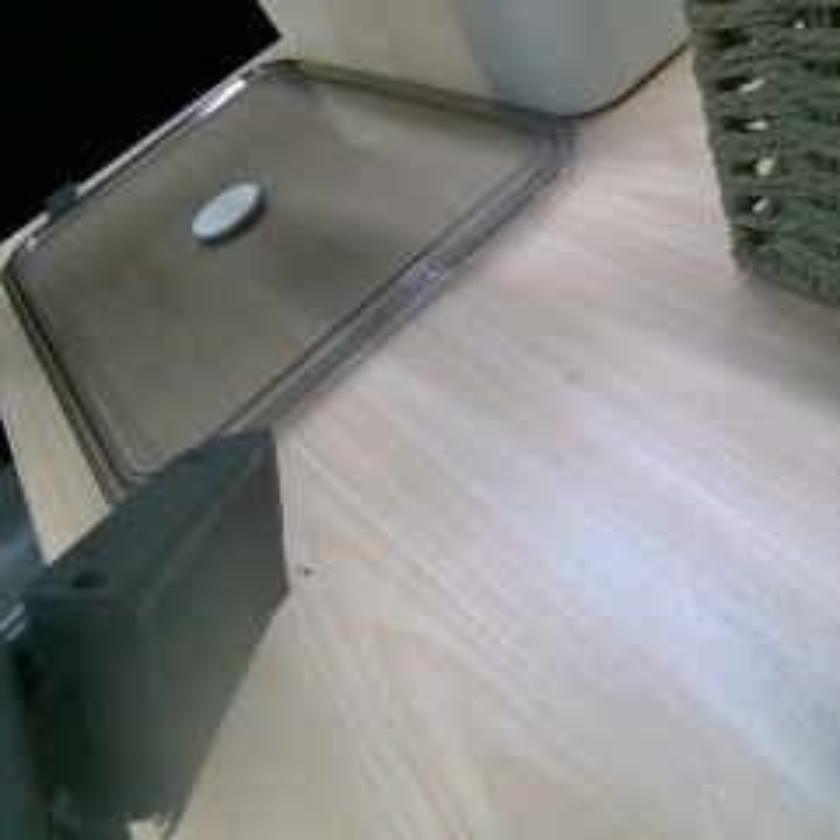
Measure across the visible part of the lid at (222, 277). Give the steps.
Real span ≈ 20.3 cm
Edges: (64, 400), (454, 98)
Apparent span = √((454 − 64)² + (400 − 98)²) = 493 px
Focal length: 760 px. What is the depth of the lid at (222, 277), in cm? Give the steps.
Distance from the camera = focal length × real span ÷ apparent span = 760 × 20.3 ÷ 493 = 31.3 cm
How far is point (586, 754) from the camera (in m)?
0.14
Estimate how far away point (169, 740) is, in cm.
6.8
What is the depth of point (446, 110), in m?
0.33
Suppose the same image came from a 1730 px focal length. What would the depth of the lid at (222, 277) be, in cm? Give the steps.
Distance from the camera = focal length × real span ÷ apparent span = 1730 × 20.3 ÷ 493 = 71.2 cm
